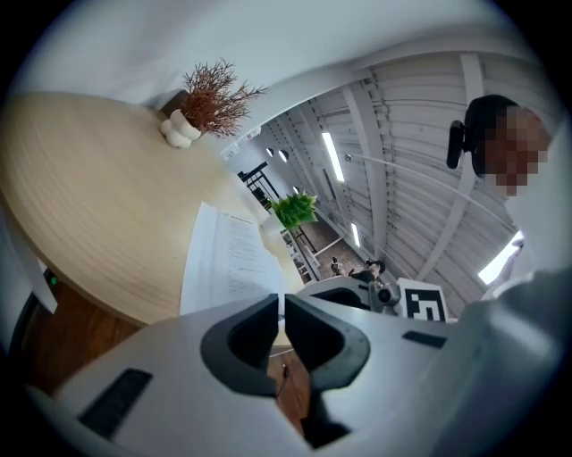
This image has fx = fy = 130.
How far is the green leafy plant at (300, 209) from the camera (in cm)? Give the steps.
Real size ≈ 17.9 cm
Edges: (277, 216), (314, 206)
Apparent size = √((314 − 277)² + (216 − 206)²) = 38 px
Depth = focal length × real size ÷ apparent size = 130 × 17.9 ÷ 38 = 61.2 cm
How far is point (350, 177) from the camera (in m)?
3.364
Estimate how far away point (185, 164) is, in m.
0.301
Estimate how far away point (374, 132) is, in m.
1.704
